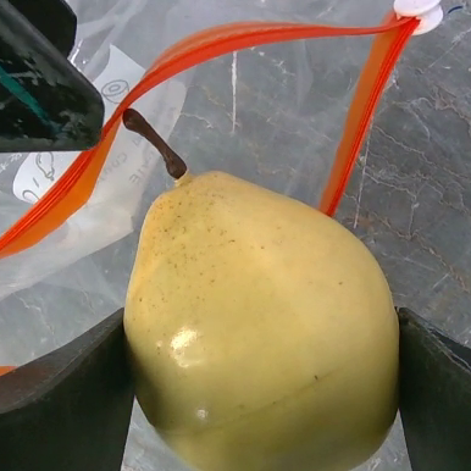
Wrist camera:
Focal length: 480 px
> vertically in the picture, does the yellow pear-shaped toy fruit at (x=262, y=328) go down or up to reach the small white slider?
up
> To get the small white slider over to the yellow pear-shaped toy fruit at (x=262, y=328), would it have to move closer to the camera or farther from the camera?
closer
> As the image shows it, is the yellow pear-shaped toy fruit at (x=262, y=328) left or right of the small white slider?
left
